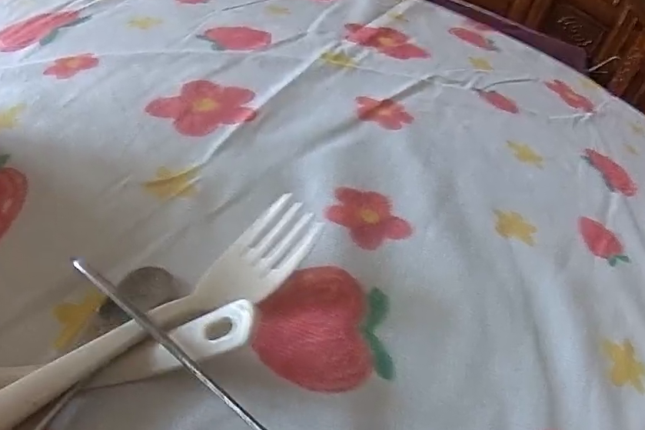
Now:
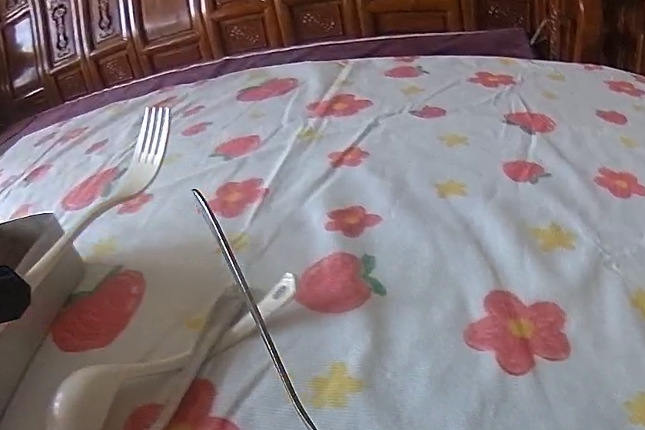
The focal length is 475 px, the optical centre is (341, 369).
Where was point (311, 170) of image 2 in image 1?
[328, 110]
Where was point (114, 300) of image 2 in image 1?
out of view
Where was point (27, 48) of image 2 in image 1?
out of view
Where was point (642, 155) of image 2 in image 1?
out of view
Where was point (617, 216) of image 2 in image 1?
out of view
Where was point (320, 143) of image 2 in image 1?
[350, 77]
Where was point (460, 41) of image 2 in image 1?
[517, 33]
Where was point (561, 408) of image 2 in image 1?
out of view
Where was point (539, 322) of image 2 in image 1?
out of view
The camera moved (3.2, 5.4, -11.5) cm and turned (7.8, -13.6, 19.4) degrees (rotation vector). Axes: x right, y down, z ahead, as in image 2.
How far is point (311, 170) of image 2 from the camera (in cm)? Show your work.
Match in image 1: (328, 110)
Lens distortion: too large to triangulate
Depth by eye ≈ 36.0 cm
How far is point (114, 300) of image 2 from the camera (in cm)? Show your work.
Match in image 1: out of view, so can't triangulate
Depth by eye ≈ 30.4 cm
